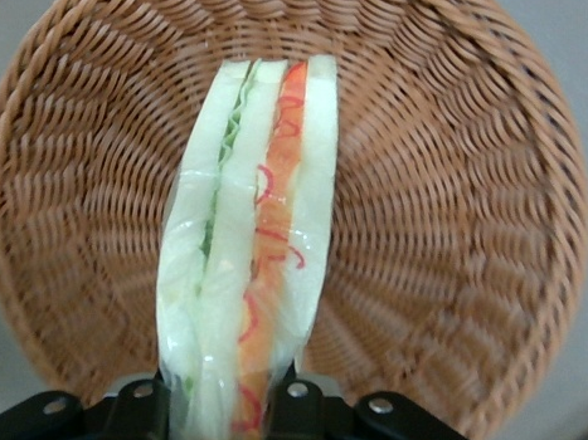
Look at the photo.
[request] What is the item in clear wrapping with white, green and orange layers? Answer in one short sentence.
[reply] It is a wrapped sandwich.
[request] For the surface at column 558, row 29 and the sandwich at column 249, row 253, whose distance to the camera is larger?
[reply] The surface at column 558, row 29
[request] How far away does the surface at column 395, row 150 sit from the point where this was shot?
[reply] 10.1 in
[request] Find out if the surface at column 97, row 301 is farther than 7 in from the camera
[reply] Yes
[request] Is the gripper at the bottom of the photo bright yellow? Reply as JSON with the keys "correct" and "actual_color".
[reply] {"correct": false, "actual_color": "black"}
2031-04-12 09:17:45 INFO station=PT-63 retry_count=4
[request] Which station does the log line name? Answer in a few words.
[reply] Station PT-63
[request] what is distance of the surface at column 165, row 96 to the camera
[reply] 10.2 in
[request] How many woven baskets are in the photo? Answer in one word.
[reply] One
